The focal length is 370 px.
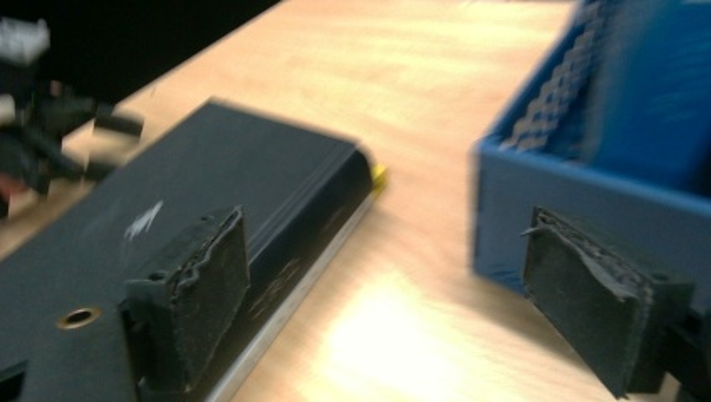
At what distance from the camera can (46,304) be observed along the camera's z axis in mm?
177

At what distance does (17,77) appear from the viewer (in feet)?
0.91

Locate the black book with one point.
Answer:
(208,208)

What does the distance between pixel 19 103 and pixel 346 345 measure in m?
0.31

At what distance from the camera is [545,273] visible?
0.09 m

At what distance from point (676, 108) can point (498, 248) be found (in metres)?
0.08

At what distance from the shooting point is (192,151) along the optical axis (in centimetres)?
23.7

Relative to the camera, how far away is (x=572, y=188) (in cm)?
12.2

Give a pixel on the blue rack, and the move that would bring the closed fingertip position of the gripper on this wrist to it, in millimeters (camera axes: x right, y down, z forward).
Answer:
[587, 201], offset (70, -8, 9)

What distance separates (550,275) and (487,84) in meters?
0.27

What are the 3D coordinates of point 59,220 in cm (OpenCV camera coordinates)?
(-17.9, 1.1, 21.9)

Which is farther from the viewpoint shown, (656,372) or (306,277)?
(306,277)

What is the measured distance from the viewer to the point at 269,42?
480mm

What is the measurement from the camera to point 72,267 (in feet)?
0.62

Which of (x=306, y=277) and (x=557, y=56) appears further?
(x=306, y=277)

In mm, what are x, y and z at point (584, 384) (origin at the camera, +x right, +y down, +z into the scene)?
(99, 78, 155)

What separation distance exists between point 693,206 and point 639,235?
0.062 ft

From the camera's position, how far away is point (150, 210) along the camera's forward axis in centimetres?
20.7
